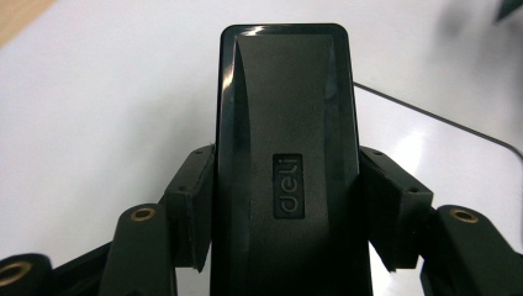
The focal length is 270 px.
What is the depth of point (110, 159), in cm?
18.5
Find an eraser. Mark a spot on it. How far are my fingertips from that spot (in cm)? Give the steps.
Where the fingertips would meet: pixel (284, 165), depth ~ 11.4 cm
Eraser: pixel (288, 160), depth ~ 8.0 cm
Forward = object depth - fingertip depth = 8.0 - 11.4 = -3.4 cm
Right of the fingertips ~ -0.2 cm
Down from the fingertips ~ -0.4 cm
Straight-line distance = sqrt(forward**2 + right**2 + down**2) = sqrt((-3.4)**2 + (-0.2)**2 + (-0.4)**2) = 3.4 cm
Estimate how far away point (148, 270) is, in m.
0.048
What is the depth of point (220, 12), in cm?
24.4
